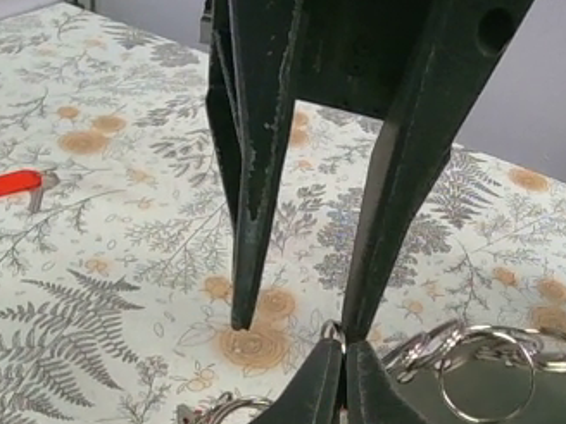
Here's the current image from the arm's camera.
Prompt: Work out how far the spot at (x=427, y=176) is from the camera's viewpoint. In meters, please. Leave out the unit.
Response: 0.150

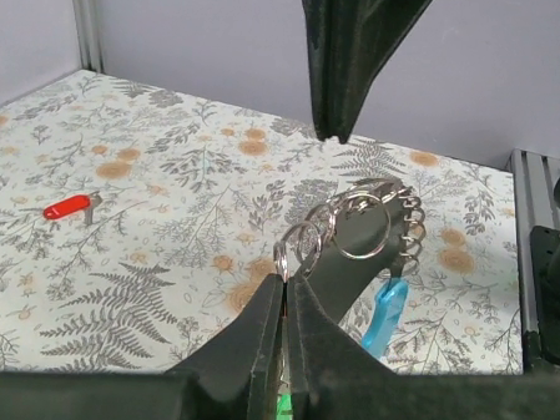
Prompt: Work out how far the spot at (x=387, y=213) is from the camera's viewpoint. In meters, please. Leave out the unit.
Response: 0.167

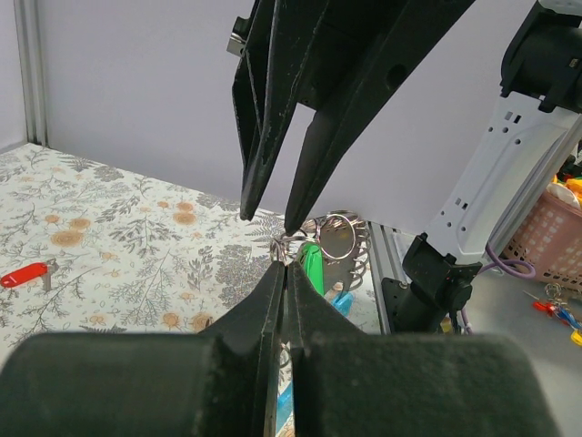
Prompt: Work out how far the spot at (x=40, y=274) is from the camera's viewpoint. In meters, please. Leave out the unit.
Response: 0.430

